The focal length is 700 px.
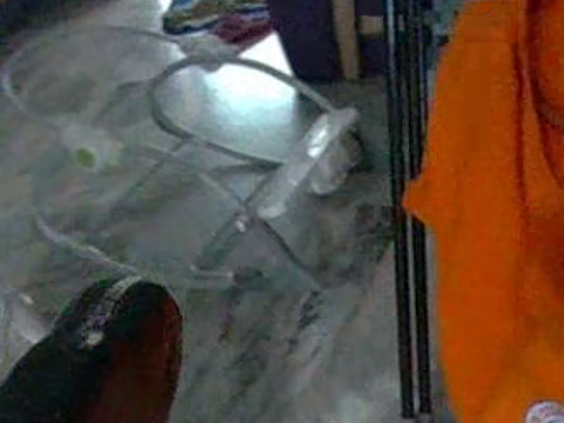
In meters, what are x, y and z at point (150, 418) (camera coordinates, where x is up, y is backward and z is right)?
(-0.026, -0.086, -0.016)

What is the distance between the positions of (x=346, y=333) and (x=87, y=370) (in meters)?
1.037

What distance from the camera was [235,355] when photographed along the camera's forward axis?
108.5cm

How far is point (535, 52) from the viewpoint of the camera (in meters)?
0.268

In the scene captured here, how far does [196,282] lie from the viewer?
122.2cm

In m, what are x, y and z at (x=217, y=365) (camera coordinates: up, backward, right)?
(-0.241, -1.071, -0.100)

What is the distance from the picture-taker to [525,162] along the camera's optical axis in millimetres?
265

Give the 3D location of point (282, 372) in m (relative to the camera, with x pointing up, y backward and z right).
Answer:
(-0.246, -1.039, 0.000)

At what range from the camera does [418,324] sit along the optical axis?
2.678 feet

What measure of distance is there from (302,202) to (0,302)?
82.3 cm

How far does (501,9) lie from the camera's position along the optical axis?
0.272 meters

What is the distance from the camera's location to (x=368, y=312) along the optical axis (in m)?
1.115

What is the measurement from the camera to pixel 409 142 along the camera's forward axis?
0.765 m

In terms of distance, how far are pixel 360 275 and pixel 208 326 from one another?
275 mm

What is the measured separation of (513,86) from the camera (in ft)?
0.867
